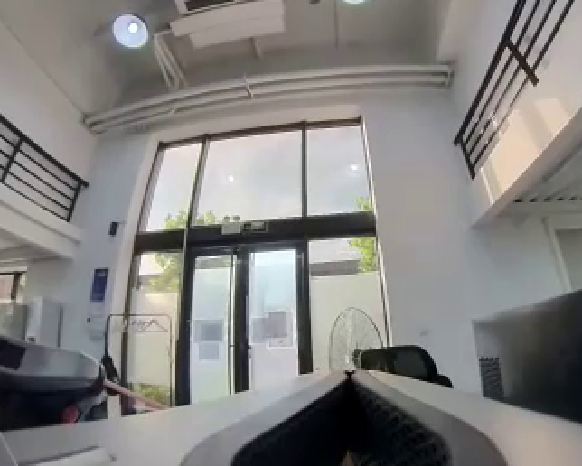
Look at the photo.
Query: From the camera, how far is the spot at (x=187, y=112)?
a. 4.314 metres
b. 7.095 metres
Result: a.
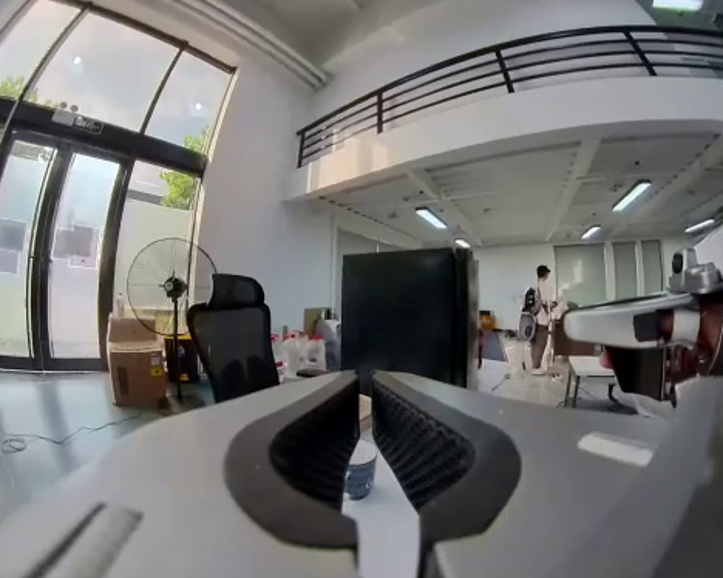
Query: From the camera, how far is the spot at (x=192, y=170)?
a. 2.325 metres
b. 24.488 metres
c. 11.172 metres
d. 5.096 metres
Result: a.
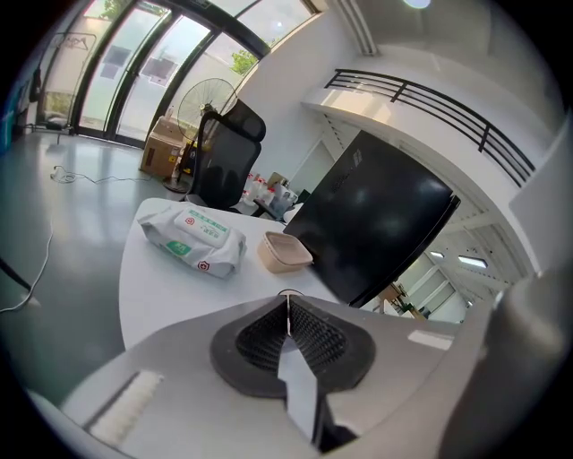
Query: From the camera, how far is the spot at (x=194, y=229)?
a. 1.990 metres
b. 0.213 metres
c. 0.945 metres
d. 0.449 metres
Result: b.
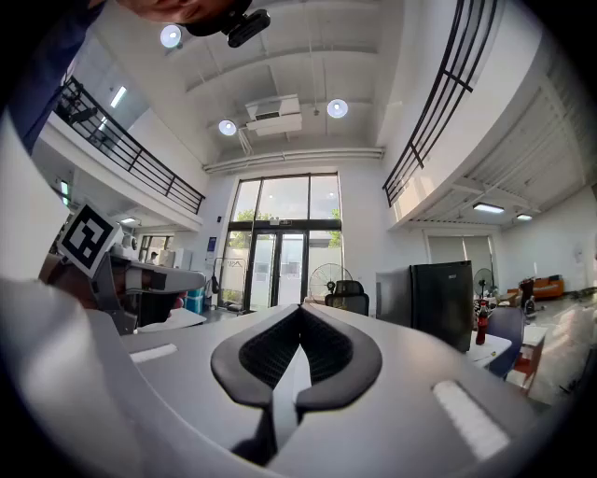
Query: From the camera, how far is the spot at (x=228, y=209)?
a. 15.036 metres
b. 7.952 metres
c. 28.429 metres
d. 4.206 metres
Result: d.
